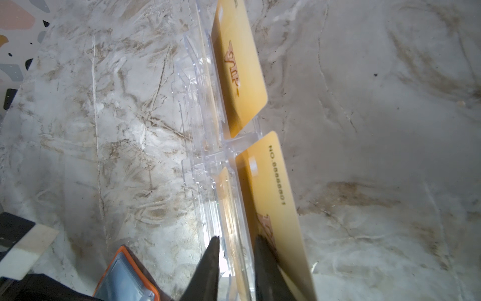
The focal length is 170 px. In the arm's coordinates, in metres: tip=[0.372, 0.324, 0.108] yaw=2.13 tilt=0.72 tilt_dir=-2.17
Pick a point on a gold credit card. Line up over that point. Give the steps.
Gold credit card: pixel (243, 85)
Where the gripper would land: (263, 216)
Offset right in the picture ≈ 0.010 m, after correcting for the viewing angle (in raw pixels, the point is left of the landing spot)
Offset up in the picture ≈ 0.081 m
Picture right, in the arm's axes = (cos(yaw), sin(yaw)) = (cos(2.13), sin(2.13)) = (-0.531, 0.848)
Picture up, in the arm's axes = (-sin(yaw), cos(yaw)) = (-0.848, -0.531)
Move = offset right * picture right + offset up * picture up = 0.010 * (-0.531, 0.848) + 0.081 * (-0.848, -0.531) = (-0.074, -0.035) m
Goal = tip + move = (0.372, 0.324) + (-0.074, -0.035) = (0.298, 0.289) m
Distance to move = sqrt((-0.074)^2 + (-0.035)^2) = 0.082 m
Lined up before the move (within 0.02 m)? 0.082 >= 0.02, so no
